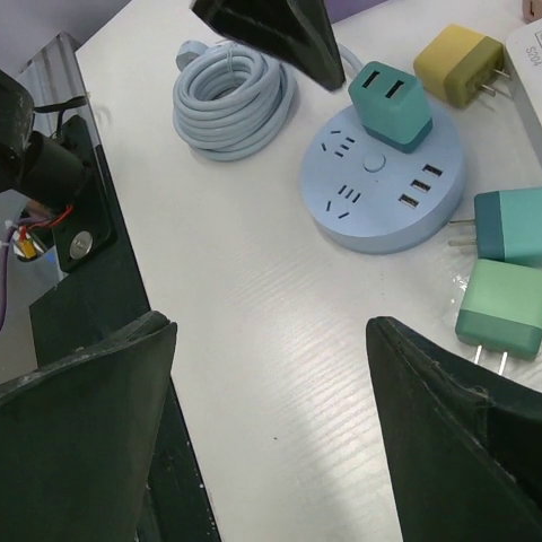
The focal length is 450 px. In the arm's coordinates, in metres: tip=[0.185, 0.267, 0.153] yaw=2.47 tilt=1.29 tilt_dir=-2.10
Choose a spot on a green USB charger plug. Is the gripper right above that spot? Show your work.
Green USB charger plug: pixel (523, 225)
Going straight down, the gripper lands at: (378, 379)
Gap right in the image: about 0.092 m
Gap up in the image: about 0.073 m
Image right, in the arm's axes = (cos(yaw), sin(yaw)) = (cos(2.47), sin(2.47)) = (-0.783, 0.622)
Image up, in the arm's axes = (-sin(yaw), cos(yaw)) = (-0.622, -0.783)
Move = gap right * image right + gap up * image up = 0.092 * (-0.783, 0.622) + 0.073 * (-0.622, -0.783) = (-0.117, 0.000) m
Goal = tip + move = (0.185, 0.267) + (-0.117, 0.000) = (0.068, 0.267) m
Distance to move = sqrt((-0.117)^2 + 0.000^2) = 0.117 m
Lined up (within 0.02 m)? 0.117 >= 0.02, so no
